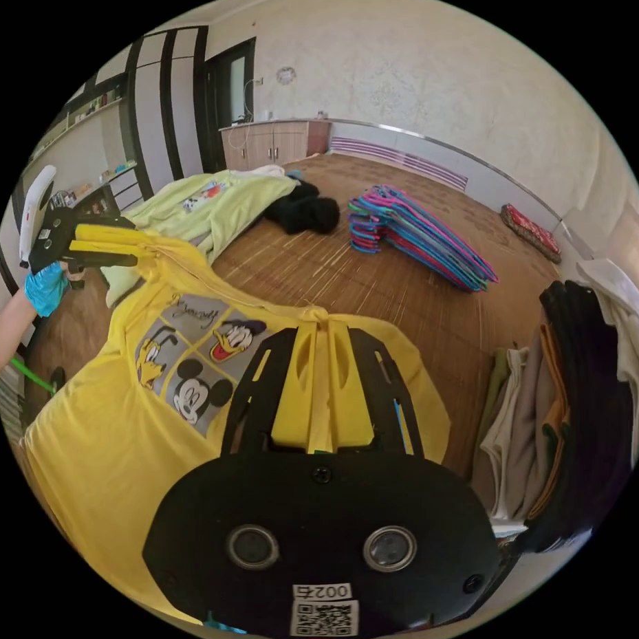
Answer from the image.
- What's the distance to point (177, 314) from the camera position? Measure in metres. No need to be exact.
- Depth: 0.27 metres.
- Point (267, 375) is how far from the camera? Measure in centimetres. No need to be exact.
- Its depth is about 8 centimetres.
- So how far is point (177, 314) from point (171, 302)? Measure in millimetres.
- Somewhere around 34 millimetres.
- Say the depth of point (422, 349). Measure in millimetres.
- 298 millimetres, roughly.
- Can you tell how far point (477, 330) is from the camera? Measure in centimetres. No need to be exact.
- Depth: 34 centimetres.
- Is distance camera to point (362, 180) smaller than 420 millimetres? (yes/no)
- No.
